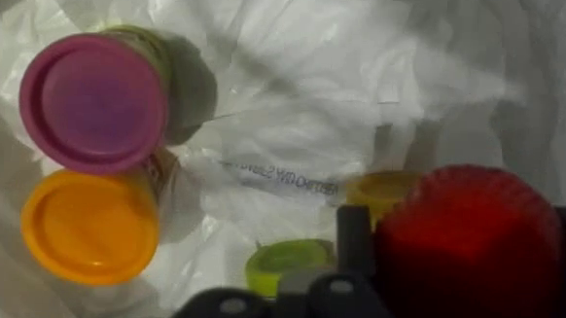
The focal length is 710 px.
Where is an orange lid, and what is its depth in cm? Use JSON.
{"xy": [90, 213], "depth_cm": 27.2}
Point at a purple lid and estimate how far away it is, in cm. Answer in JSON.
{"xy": [90, 88], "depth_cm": 25.3}
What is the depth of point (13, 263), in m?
0.28
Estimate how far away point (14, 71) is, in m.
0.29
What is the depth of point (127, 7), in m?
0.28
